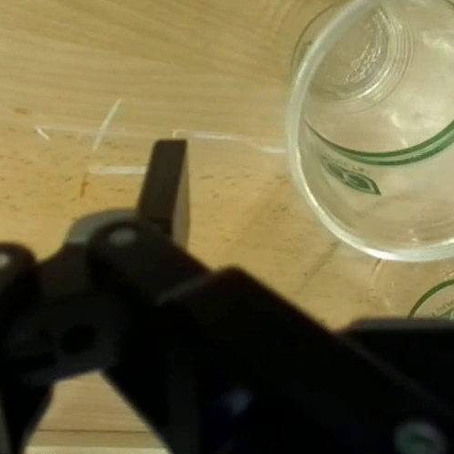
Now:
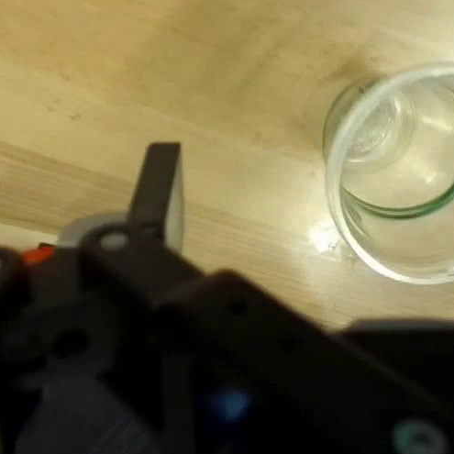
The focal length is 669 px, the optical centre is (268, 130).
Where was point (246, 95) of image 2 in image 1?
[307, 286]
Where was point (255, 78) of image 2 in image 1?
[315, 268]
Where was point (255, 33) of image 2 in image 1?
[310, 227]
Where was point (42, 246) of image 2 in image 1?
out of view
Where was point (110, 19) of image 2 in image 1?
hidden
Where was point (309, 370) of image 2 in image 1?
on the gripper
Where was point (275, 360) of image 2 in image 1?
on the gripper
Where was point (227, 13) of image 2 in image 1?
[278, 214]
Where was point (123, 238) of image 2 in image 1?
on the gripper
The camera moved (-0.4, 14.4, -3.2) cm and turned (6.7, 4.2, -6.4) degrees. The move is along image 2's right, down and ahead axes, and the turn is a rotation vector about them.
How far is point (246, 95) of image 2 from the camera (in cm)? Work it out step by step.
Same point in image 1: (307, 286)
Lens distortion: small
Without the rotation = (307, 286) rotated by (-6.7, -4.2, 6.4) degrees = (236, 372)
Disparity in y = 372 - 95 = 277 px
Pixels from centre = 372 - 130 = 242 px
Depth = (focal length * move down - pixels from centre * move ahead) / disparity = (669 * 14.4 - 242 * (-3.2)) / 277 = (9633.6 - (-774.4)) / 277 = 10408 / 277 = 37.6 cm
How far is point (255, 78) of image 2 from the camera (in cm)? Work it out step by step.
Same point in image 1: (315, 268)
Lens distortion: small
Without the rotation = (315, 268) rotated by (-6.7, -4.2, 6.4) degrees = (246, 353)
Disparity in y = 353 - 78 = 275 px
Pixels from centre = 353 - 130 = 223 px
Depth = (focal length * move down - pixels from centre * move ahead) / disparity = (669 * 14.4 - 223 * (-3.2)) / 275 = (9633.6 - (-713.6)) / 275 = 10347.2 / 275 = 37.6 cm
